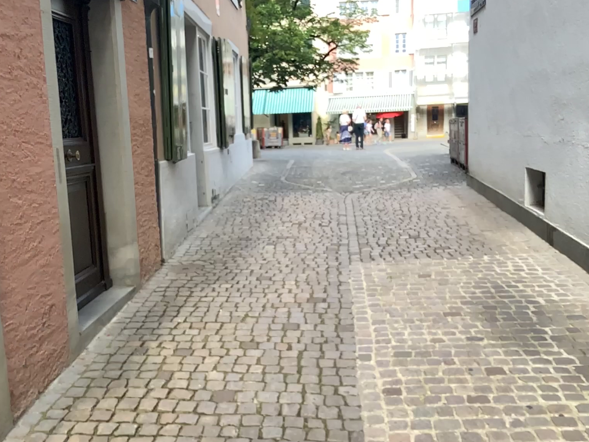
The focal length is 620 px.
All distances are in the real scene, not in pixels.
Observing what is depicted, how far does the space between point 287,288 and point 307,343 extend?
102 cm

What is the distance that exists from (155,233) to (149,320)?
1.20 m

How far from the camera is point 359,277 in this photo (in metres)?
4.74

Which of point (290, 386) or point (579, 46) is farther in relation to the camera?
point (579, 46)

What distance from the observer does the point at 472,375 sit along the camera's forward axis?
3041 millimetres

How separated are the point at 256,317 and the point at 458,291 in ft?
4.61

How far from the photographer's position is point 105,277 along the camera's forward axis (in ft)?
14.0

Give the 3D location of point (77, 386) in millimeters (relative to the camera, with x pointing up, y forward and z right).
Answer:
(-809, 3026, -1063)

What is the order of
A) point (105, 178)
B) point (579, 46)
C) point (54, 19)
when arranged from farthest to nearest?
point (579, 46) → point (105, 178) → point (54, 19)

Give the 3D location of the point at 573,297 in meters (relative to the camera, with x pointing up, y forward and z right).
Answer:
(-0.49, 4.04, 1.80)

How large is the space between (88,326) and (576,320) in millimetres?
2862

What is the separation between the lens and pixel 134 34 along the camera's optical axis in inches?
177

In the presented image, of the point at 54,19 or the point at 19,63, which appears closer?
the point at 19,63

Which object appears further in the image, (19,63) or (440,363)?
(440,363)

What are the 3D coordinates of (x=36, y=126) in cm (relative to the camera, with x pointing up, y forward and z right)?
(45, 295, -124)

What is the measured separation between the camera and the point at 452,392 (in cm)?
289

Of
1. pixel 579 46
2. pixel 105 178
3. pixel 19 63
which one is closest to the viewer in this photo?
pixel 19 63

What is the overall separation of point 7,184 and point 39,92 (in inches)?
22.4

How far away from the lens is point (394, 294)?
429cm

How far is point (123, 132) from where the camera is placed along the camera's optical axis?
436 cm

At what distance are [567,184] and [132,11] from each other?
141 inches

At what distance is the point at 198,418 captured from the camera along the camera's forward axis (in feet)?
8.97

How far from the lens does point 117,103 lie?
430 centimetres
